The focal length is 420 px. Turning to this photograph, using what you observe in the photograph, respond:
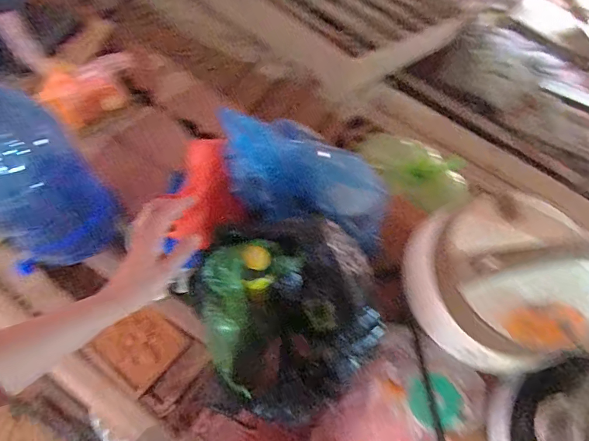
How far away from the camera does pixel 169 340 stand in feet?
2.578

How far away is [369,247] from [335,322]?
0.532 ft

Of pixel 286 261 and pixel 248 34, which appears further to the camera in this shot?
pixel 248 34

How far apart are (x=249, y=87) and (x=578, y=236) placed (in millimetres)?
1002

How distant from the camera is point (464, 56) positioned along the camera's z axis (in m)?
1.825

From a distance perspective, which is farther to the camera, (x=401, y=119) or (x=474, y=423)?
(x=401, y=119)

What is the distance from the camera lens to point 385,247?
2.355 feet

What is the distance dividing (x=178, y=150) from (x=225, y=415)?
0.552 meters

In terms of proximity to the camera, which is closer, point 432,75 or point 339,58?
point 339,58

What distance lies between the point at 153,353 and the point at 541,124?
5.727ft

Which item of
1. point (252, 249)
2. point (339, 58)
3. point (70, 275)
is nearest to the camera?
point (252, 249)

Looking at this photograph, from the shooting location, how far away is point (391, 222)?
71.6 centimetres

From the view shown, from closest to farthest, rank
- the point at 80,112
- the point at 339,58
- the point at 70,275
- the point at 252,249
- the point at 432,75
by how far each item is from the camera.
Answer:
the point at 252,249, the point at 80,112, the point at 70,275, the point at 339,58, the point at 432,75

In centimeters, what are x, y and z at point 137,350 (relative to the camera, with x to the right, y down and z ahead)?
(-29.0, 24.0, 77.8)

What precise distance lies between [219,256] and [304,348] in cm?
18.3

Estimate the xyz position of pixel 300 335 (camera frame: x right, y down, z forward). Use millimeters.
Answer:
(9, 169, 617)

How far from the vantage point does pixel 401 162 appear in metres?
1.008

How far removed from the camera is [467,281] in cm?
51.9

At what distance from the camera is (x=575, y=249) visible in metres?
0.555

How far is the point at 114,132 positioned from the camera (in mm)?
844

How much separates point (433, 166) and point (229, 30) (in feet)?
2.376

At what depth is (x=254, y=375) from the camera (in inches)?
23.57

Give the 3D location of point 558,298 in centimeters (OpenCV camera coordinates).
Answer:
(33.1, 9.7, 52.3)
